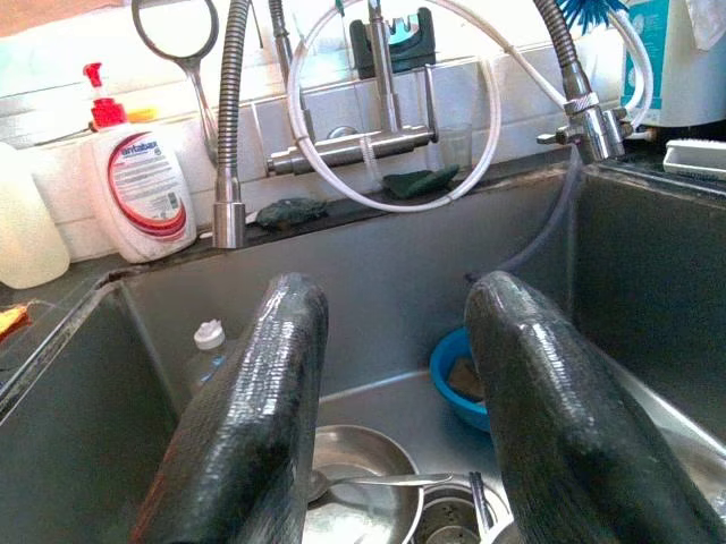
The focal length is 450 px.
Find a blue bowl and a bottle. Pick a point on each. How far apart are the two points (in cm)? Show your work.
Blue bowl: at (455, 346), depth ~ 53.3 cm
Bottle: at (140, 193), depth ~ 44.0 cm
Difference in the image plane ~ 36.8 cm
Depth difference = 53.3 - 44.0 = 9.3 cm
Straight-line distance = sqrt(difference in the image plane**2 + depth difference**2) = sqrt(36.8**2 + 9.3**2) = 38.0 cm
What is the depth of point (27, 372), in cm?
31.0
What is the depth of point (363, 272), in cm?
49.9
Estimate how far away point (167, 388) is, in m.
0.488
